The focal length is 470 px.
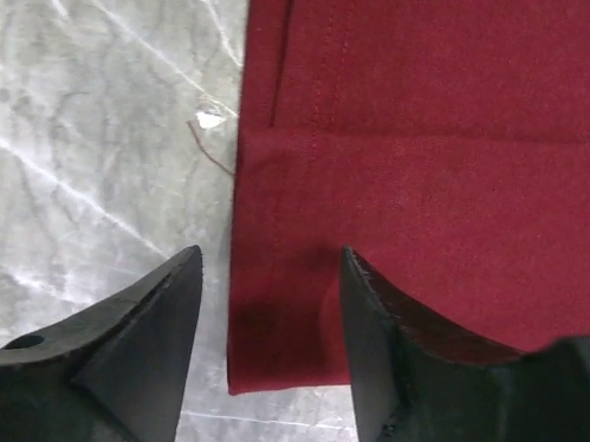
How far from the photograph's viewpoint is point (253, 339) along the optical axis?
172mm

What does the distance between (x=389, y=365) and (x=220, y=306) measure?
0.10m

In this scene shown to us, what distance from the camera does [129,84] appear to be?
0.14 metres

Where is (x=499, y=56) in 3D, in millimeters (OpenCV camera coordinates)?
(66, -53, 148)

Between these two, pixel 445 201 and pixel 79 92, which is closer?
pixel 79 92

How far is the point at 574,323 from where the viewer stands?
19.3 centimetres

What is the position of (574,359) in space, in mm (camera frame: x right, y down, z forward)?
(20, 10, 34)

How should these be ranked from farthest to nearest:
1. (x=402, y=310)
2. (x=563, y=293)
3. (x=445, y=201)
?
(x=563, y=293) > (x=445, y=201) > (x=402, y=310)

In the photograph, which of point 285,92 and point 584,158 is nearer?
point 285,92

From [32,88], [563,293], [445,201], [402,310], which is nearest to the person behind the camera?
[402,310]

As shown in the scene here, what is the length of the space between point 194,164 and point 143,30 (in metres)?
0.04

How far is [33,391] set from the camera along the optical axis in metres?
0.05

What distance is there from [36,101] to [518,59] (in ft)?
0.50

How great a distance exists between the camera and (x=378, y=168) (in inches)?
6.10

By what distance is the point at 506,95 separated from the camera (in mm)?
154

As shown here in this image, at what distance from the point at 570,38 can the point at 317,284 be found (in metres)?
0.12

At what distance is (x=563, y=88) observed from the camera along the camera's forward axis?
0.513 ft

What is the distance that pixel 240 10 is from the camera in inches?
5.27

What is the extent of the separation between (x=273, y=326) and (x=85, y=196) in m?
0.08

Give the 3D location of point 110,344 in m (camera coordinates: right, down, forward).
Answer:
(-0.030, 0.020, 0.075)

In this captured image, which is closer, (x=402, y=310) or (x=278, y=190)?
(x=402, y=310)

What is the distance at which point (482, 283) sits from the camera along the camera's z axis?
17.9cm

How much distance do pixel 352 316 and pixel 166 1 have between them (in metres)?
0.10
